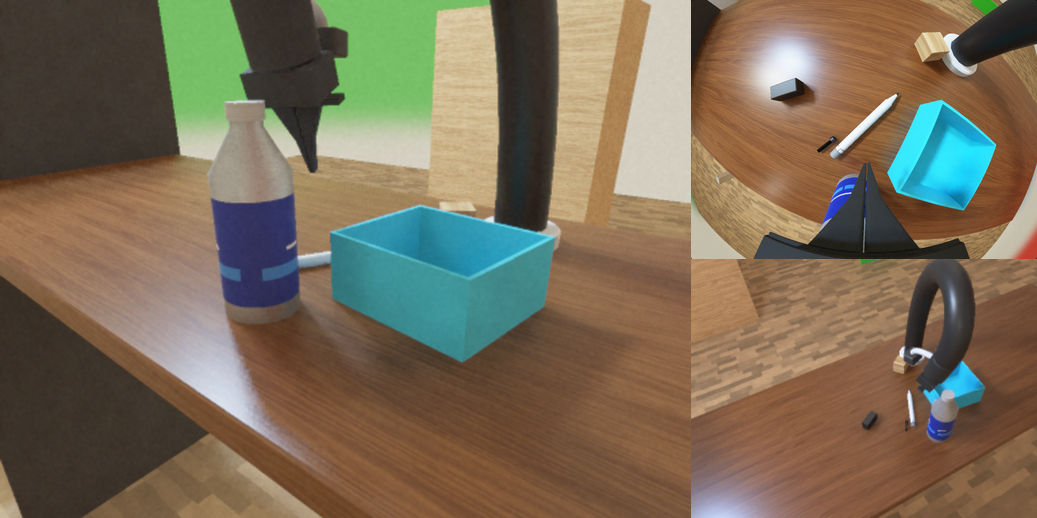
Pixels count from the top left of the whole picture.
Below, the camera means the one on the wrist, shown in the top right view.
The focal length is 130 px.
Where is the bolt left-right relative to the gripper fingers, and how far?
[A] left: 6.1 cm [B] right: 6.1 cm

A

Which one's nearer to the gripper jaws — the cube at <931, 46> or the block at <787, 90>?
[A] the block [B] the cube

A

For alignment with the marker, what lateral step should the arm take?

Left: 0.7 cm.

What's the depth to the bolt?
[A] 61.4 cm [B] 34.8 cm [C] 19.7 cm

C

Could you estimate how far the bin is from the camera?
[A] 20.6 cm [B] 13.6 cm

A

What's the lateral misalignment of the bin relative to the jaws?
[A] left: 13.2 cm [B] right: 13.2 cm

B

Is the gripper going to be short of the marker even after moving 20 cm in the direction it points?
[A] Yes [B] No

B

